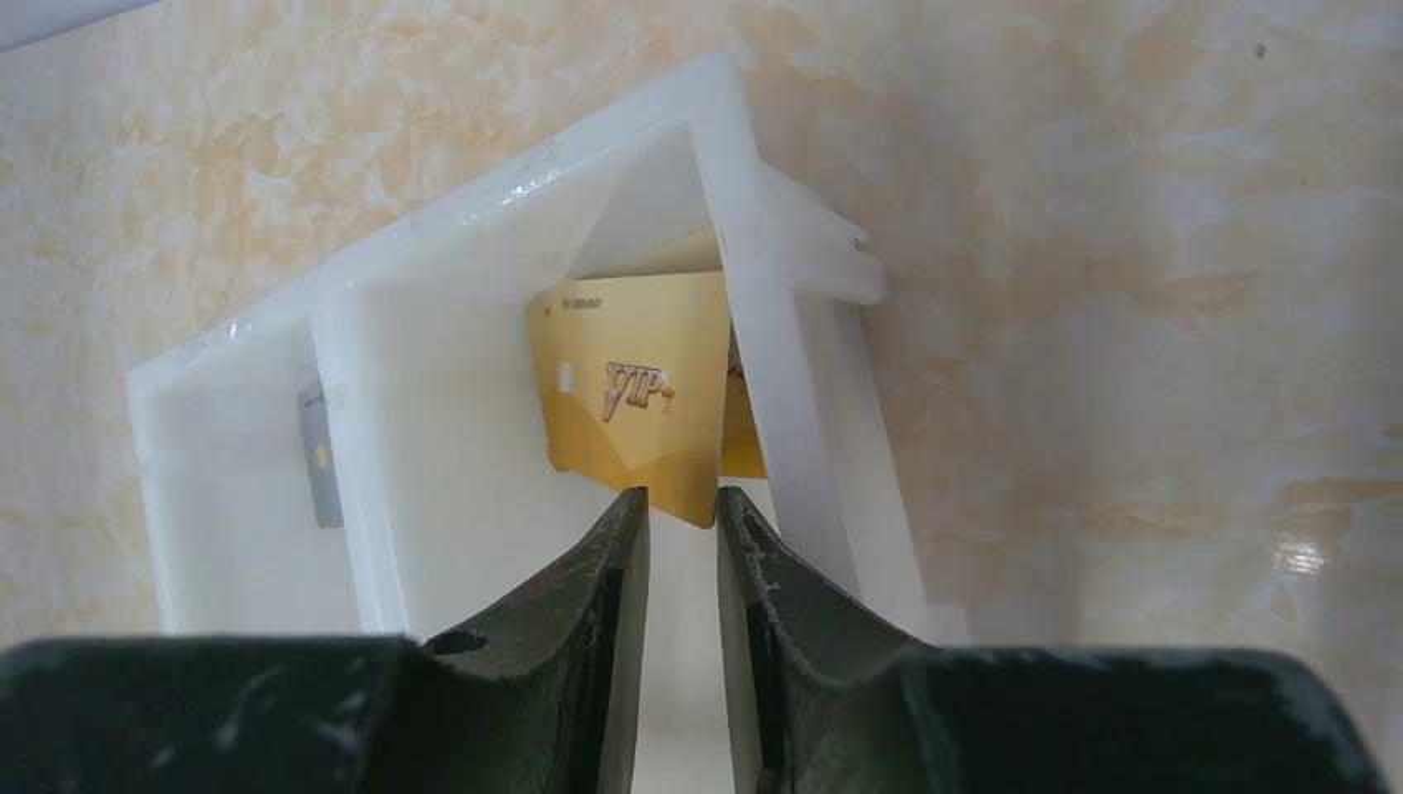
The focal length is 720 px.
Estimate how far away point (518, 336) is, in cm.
20.7
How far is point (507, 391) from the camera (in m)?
0.203
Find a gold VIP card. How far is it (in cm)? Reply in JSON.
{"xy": [641, 376], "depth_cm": 16.8}
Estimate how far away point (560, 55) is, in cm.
24.3
